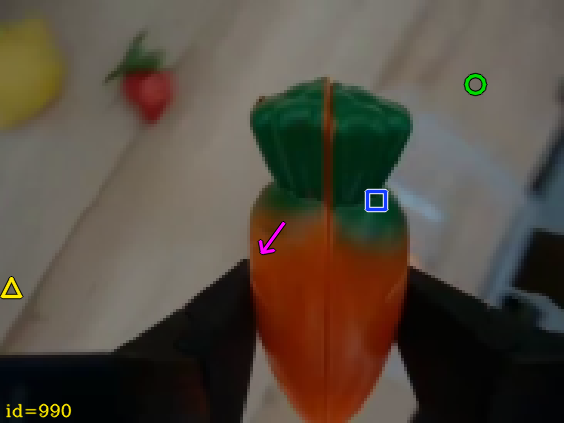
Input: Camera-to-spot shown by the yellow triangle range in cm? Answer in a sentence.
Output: It's about 24.7 centimetres away.
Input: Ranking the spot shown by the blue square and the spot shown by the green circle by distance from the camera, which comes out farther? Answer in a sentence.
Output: The spot shown by the green circle is further away.
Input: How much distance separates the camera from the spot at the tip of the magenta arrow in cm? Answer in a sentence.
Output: The camera is 8.5 centimetres from the spot at the tip of the magenta arrow.
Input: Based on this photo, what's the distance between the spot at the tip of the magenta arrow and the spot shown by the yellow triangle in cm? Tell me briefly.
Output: About 23.9 centimetres.
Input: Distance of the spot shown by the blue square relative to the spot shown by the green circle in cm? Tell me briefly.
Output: Roughly 34.9 centimetres in a straight line.
